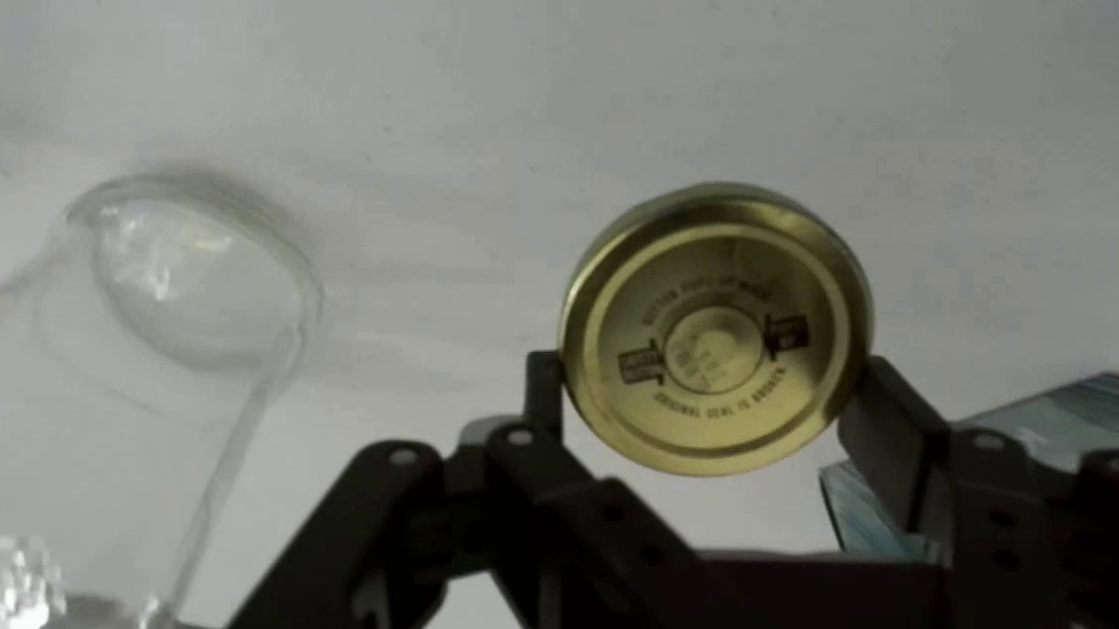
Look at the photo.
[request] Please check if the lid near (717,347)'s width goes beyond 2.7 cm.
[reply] Yep
